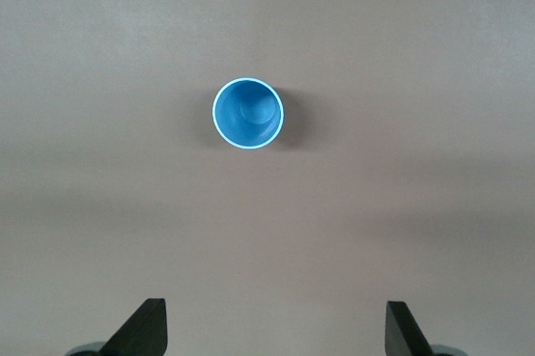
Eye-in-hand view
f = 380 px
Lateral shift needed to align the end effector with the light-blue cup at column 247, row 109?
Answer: 6 cm to the left
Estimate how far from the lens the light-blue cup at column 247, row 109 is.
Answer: about 50 cm
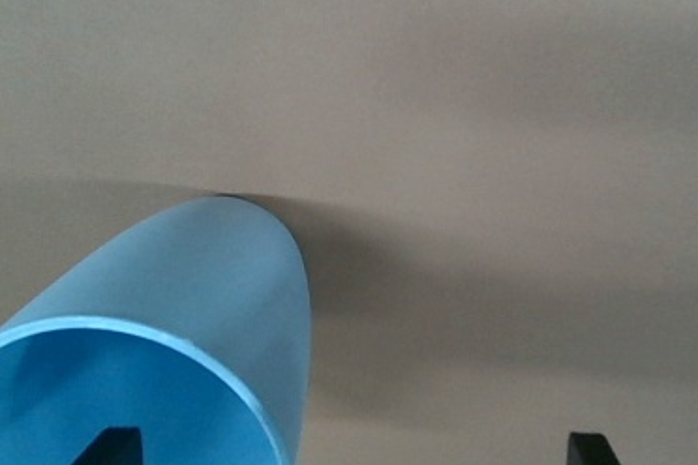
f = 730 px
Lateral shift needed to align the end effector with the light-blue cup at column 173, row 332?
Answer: 4 cm to the left
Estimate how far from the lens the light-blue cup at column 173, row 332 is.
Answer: about 14 cm
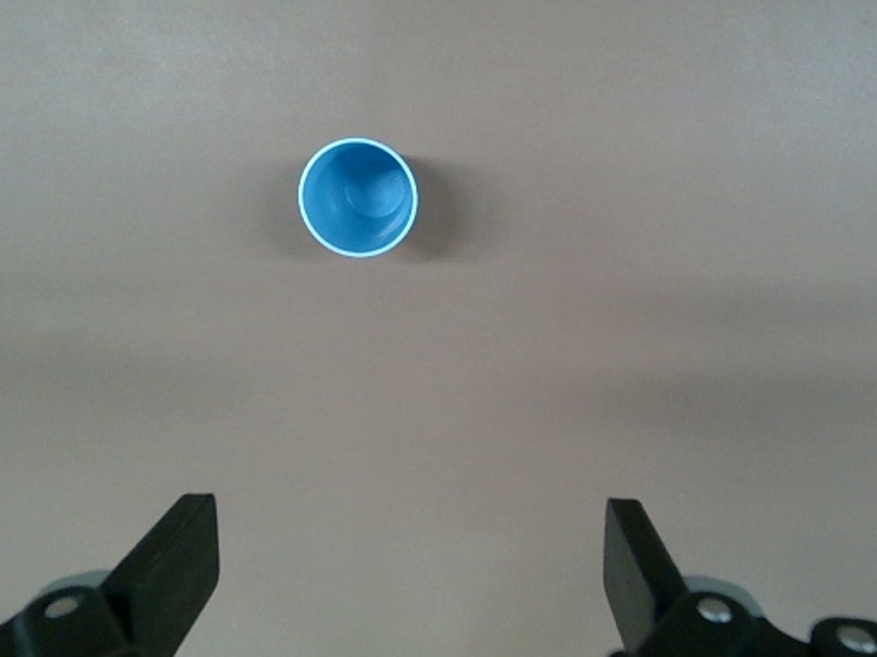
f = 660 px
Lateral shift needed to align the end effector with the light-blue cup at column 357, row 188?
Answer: 7 cm to the left
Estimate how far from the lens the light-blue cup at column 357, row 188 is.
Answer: about 53 cm
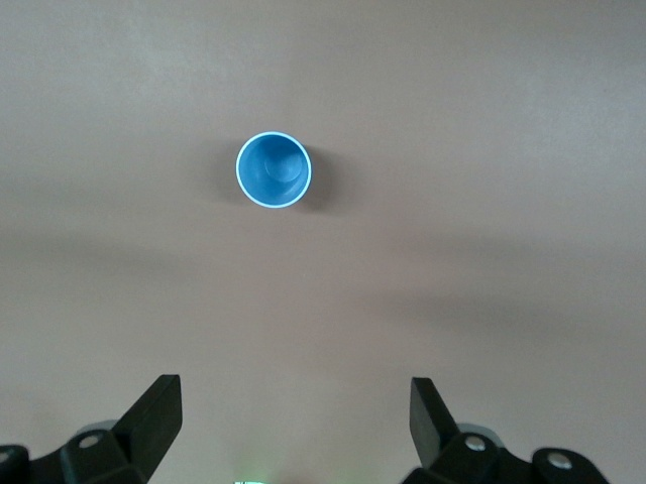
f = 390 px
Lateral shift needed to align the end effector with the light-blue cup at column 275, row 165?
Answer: 5 cm to the left
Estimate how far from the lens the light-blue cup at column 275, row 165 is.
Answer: about 50 cm
